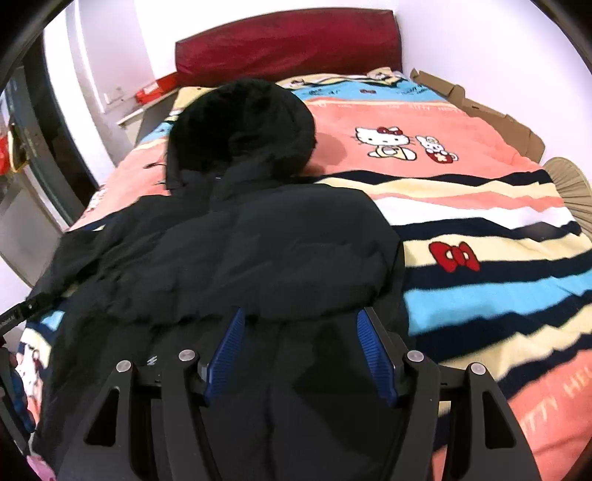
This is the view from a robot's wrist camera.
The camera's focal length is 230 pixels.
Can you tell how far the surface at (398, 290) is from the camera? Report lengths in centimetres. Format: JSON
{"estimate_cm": 20.7}

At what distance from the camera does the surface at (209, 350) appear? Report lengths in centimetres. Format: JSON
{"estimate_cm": 7.6}

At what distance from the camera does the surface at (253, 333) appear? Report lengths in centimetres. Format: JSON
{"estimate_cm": 18.7}

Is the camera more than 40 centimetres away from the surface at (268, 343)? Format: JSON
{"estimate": false}

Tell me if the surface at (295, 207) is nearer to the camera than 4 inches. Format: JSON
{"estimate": false}

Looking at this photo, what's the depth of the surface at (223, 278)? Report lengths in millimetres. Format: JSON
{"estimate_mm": 195}

